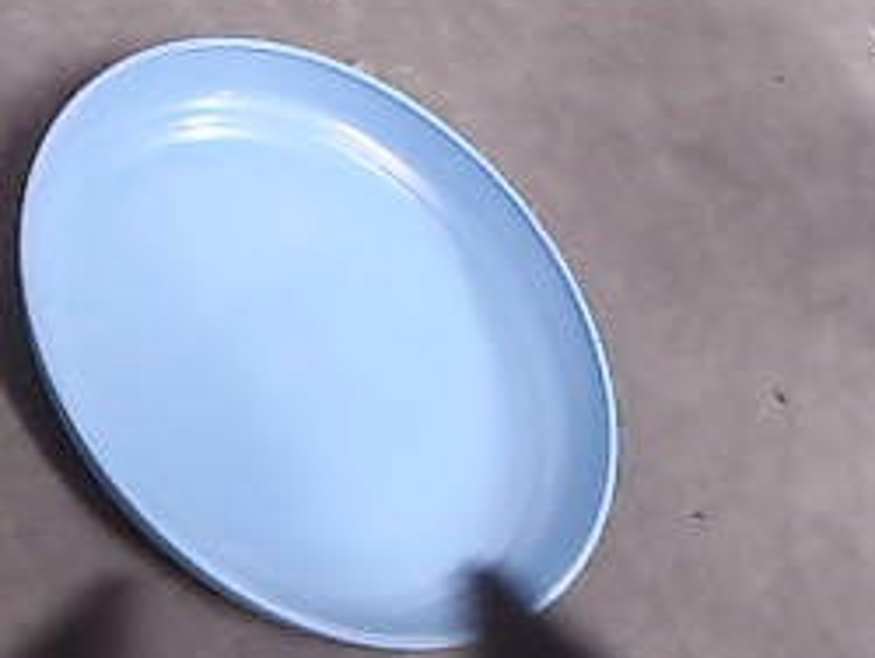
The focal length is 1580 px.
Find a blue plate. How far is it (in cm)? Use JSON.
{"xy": [316, 337], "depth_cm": 47.8}
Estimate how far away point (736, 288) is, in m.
0.61
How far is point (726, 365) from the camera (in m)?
0.58
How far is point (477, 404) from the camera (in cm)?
49.4
